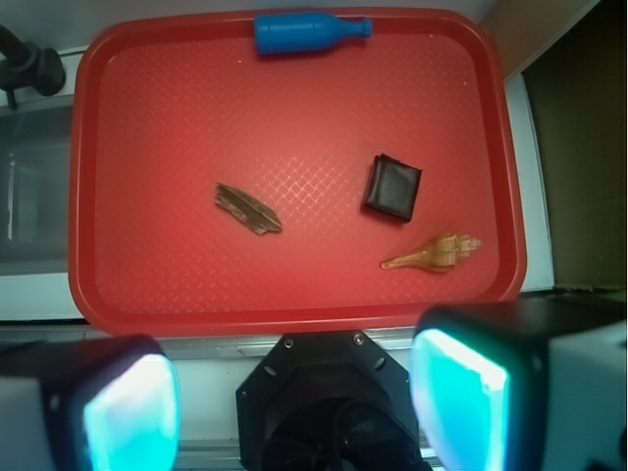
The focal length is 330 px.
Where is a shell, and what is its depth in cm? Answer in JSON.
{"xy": [437, 252], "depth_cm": 27.3}
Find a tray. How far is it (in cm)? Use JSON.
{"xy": [158, 127], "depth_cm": 30.0}
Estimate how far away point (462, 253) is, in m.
0.271
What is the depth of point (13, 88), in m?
0.288
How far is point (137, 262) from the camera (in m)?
0.289
